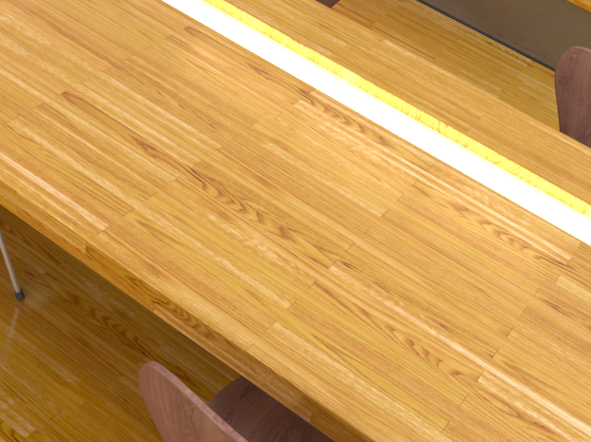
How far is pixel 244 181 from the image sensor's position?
1.22 m

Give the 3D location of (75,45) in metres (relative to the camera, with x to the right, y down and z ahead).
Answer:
(-0.35, -0.28, 1.37)

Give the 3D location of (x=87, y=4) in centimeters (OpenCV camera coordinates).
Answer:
(-36, -37, 146)

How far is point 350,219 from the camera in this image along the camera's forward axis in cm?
121

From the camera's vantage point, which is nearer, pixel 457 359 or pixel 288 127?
pixel 457 359

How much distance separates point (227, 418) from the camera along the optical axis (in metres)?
1.18

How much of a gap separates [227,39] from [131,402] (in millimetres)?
708

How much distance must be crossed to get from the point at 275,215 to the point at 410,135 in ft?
1.15

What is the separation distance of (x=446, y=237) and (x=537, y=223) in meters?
0.16

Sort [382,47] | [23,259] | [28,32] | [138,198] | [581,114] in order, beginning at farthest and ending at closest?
[581,114]
[23,259]
[382,47]
[28,32]
[138,198]

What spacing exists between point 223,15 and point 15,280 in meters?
0.67

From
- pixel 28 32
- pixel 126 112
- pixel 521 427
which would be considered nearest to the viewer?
pixel 521 427

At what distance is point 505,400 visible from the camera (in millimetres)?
1027

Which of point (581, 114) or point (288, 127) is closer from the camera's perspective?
point (288, 127)

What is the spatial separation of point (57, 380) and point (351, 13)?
7.57 ft

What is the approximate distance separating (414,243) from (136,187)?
397mm

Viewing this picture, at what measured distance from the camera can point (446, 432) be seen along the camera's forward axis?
3.20 feet

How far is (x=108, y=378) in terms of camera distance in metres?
1.64

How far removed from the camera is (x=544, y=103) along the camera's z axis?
3.30m

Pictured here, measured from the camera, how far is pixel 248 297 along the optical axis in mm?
1063

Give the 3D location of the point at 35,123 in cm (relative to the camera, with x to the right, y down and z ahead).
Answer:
(-37, -14, 122)

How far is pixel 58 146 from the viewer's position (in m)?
1.19

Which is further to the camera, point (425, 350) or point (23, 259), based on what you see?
point (23, 259)
